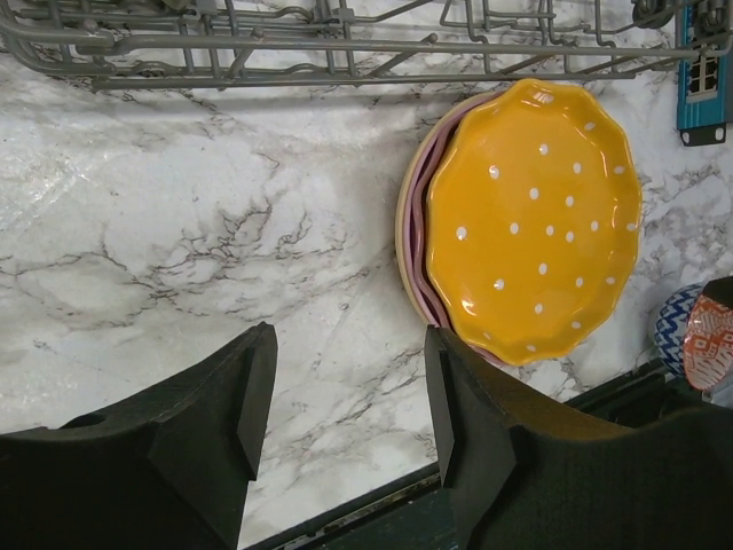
To push the rack at column 616, row 33 off the farther of the photo's left and right edges, which side of it do I poke, left or right?
a. right
b. left

a. right

Compared with panning right, does panning the camera left carry more or less chance of the rack at column 616, row 33 blocking the middle of the view?
a. more
b. less

b. less

Scanning this image right to left, as in Arabic, would you reach the orange plate at column 535, row 194 after or before the centre?
a. after
b. before

b. before

